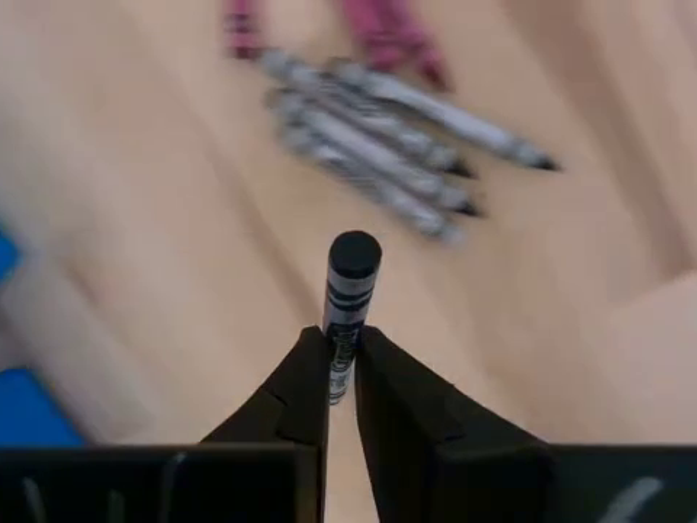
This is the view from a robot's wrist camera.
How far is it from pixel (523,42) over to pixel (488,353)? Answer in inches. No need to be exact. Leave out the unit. 5
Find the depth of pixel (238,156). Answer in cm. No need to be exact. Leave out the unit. 19
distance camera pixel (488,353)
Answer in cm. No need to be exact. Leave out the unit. 20
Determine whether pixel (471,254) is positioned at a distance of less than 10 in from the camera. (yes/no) yes
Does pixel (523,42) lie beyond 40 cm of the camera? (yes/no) no
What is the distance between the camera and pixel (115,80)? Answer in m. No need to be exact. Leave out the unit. 0.18
